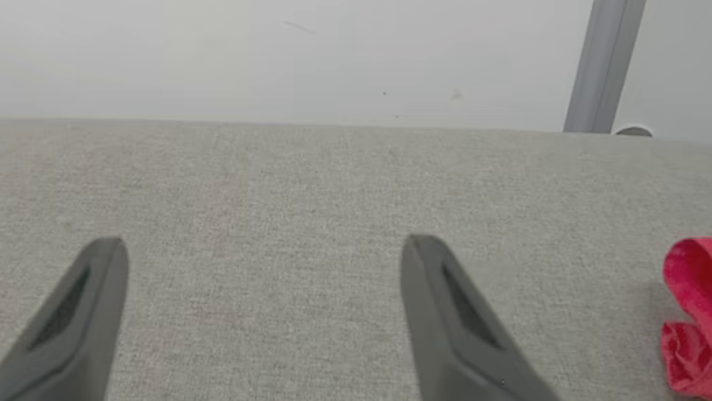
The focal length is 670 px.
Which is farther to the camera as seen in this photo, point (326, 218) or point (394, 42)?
point (394, 42)

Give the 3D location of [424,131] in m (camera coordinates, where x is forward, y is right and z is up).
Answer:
(0.449, 0.044, 0.045)

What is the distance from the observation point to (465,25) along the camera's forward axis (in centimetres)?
60.6

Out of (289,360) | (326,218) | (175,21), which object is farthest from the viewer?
(175,21)

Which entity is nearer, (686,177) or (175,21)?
(686,177)

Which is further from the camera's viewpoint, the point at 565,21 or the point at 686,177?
the point at 565,21

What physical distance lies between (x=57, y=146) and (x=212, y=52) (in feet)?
0.76

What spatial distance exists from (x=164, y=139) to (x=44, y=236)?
0.372 ft

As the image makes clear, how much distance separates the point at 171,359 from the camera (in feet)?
0.88

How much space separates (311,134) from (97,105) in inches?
11.66

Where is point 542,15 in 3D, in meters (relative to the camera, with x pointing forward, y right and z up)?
(0.607, 0.161, 0.162)

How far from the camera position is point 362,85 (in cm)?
63.3

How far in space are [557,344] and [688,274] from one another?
0.06 m

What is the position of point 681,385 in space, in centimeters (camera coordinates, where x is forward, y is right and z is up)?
(27.8, 12.0, -6.8)

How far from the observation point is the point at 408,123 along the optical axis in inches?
25.84

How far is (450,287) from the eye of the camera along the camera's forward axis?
0.10 meters

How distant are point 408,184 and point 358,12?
25.7 centimetres

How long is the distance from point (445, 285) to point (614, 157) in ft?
1.23

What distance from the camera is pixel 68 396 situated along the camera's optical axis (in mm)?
78

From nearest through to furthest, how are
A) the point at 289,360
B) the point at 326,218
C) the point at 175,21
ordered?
the point at 289,360, the point at 326,218, the point at 175,21

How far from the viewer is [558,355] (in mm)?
294

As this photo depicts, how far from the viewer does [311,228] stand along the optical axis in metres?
0.35

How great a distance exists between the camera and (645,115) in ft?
2.20
